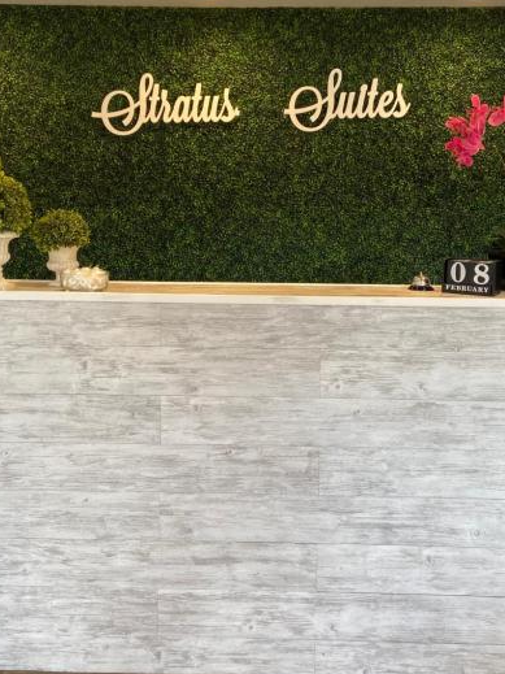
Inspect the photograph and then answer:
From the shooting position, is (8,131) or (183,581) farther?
(8,131)

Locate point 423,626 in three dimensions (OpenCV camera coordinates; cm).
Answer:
(54, 92, 238)

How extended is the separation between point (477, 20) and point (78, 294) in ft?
9.17

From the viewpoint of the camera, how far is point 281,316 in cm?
226

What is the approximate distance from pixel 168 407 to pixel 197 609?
0.66 meters

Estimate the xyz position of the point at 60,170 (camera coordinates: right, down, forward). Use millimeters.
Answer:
(-1070, -926, 3977)

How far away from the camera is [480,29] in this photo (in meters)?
3.79

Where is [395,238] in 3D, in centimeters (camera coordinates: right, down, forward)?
(79, -55, 397)

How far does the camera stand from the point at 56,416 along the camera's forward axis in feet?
7.64

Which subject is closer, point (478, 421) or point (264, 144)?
point (478, 421)

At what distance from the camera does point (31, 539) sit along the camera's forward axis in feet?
7.82

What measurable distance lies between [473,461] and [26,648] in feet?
5.09

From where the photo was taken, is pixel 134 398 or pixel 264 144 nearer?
pixel 134 398

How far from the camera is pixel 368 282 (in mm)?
4051

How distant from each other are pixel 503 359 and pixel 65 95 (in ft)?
9.30

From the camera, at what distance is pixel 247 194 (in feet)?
13.0

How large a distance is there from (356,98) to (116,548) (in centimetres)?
268

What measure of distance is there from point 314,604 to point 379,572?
231 mm

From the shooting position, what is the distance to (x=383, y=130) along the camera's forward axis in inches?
154

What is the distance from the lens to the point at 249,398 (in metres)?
2.30

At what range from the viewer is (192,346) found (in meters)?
2.29
